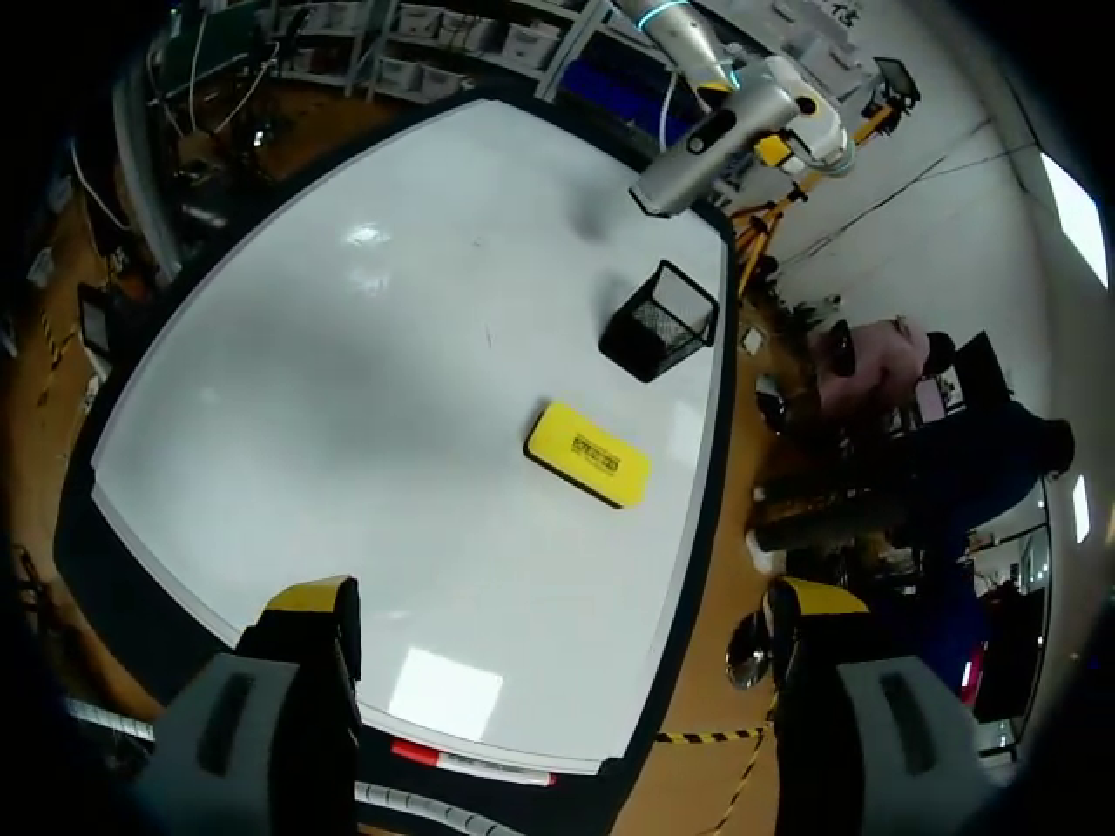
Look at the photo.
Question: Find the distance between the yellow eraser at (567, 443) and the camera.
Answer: I'd estimate 30.1 cm.

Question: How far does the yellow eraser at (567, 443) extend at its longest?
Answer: Estimated 11.0 cm.

